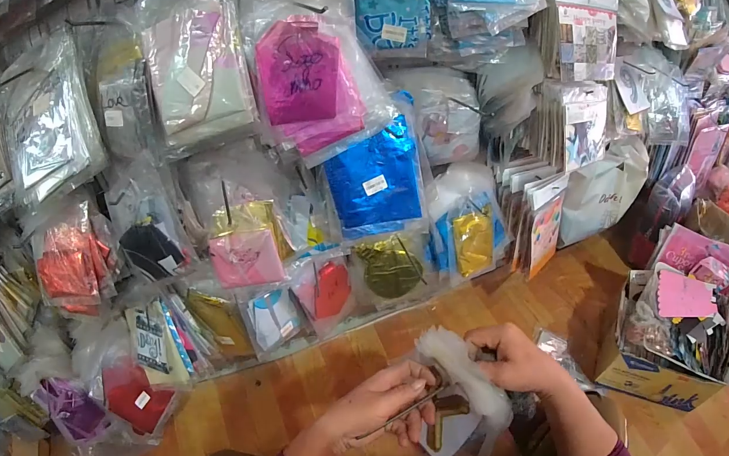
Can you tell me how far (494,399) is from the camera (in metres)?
0.32

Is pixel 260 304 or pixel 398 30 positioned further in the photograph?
pixel 260 304

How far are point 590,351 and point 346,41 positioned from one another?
987mm

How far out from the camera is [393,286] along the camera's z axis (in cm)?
80.6

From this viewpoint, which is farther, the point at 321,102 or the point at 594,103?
the point at 594,103

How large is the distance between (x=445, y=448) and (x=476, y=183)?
514mm

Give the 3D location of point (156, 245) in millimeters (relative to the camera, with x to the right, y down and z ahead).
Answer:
(-299, 23, 448)

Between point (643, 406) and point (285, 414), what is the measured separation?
964 mm

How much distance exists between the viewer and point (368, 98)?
44.3 centimetres

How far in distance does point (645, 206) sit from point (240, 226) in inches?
45.24

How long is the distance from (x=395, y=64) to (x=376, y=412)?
1.716 feet

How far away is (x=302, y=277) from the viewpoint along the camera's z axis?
68.6 centimetres

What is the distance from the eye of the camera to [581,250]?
1.09m

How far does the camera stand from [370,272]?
0.79 m

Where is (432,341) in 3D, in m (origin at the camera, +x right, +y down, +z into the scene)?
(0.074, 0.125, 0.377)

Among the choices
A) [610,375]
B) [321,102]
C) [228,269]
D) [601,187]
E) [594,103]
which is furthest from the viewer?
[601,187]

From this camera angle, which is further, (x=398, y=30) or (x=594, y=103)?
(x=594, y=103)

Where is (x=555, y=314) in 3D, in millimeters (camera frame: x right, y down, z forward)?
(572, 261, 946)

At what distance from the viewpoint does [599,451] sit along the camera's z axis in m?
0.26

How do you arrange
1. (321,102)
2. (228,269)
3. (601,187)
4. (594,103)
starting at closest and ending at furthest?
(321,102) → (228,269) → (594,103) → (601,187)

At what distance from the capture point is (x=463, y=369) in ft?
1.08

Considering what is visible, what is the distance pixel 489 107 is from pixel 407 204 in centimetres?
21.2

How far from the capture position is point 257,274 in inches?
21.07
